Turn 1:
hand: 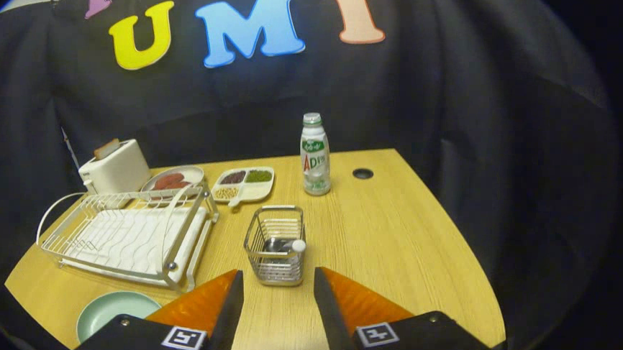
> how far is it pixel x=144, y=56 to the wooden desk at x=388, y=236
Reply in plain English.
Best guess: 0.998 m.
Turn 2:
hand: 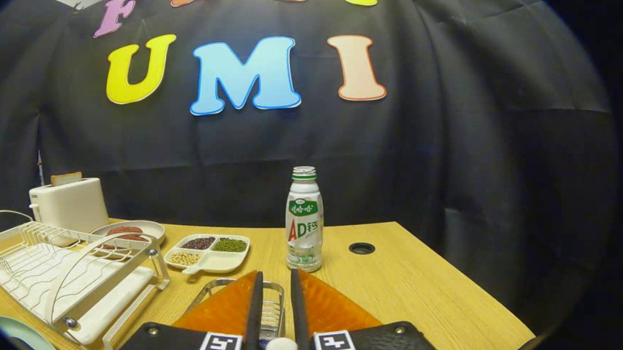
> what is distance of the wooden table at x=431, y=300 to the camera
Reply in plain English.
0.252 m from the camera.
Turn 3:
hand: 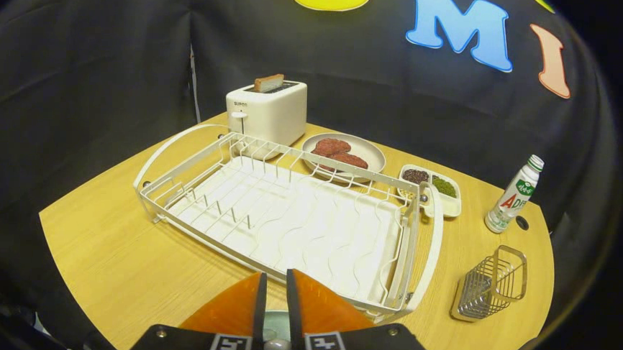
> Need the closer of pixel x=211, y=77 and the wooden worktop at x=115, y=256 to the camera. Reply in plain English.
That's the wooden worktop at x=115, y=256.
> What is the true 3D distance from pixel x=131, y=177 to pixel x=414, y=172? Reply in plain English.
Close to 0.678 m.
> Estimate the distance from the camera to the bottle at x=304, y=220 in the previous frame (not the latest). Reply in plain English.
I'd say 0.352 m.
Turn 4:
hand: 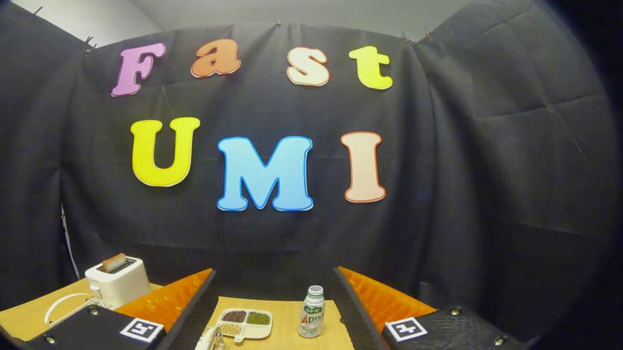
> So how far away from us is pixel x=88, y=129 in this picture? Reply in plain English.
Depth: 0.686 m.
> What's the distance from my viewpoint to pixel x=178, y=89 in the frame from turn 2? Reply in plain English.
The camera is 0.633 m from pixel x=178, y=89 in the frame from turn 2.
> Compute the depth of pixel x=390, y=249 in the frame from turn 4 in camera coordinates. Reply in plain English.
It's roughly 0.881 m from the lens.
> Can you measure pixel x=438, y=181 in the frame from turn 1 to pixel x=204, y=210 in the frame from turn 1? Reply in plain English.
Roughly 0.842 m.
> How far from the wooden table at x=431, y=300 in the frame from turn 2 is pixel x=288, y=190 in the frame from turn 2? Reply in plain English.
About 0.533 m.
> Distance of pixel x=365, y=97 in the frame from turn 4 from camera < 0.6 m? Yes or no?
no
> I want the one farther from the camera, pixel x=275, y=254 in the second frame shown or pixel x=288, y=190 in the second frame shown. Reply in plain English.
Farther: pixel x=288, y=190 in the second frame shown
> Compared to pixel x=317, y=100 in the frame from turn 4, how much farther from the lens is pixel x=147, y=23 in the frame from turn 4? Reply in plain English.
By about 0.190 m.
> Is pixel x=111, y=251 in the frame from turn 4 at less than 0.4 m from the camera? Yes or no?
no
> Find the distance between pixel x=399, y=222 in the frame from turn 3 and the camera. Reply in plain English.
0.378 m, roughly.
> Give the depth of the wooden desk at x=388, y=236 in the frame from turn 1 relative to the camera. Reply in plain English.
Depth: 0.391 m.
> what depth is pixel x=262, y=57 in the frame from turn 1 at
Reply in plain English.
It's about 0.680 m away.
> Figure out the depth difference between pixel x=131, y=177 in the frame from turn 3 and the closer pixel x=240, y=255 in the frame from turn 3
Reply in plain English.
0.187 m farther.
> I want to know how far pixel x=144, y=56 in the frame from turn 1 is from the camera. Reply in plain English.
It's 0.602 m away.
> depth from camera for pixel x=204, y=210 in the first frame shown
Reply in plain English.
I'd estimate 0.469 m.
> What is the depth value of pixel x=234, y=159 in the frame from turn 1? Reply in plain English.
Somewhere near 0.849 m.
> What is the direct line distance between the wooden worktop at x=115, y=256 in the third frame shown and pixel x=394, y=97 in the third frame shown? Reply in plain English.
Close to 0.823 m.
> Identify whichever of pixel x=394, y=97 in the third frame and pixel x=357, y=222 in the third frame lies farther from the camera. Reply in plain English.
Probably pixel x=394, y=97 in the third frame.
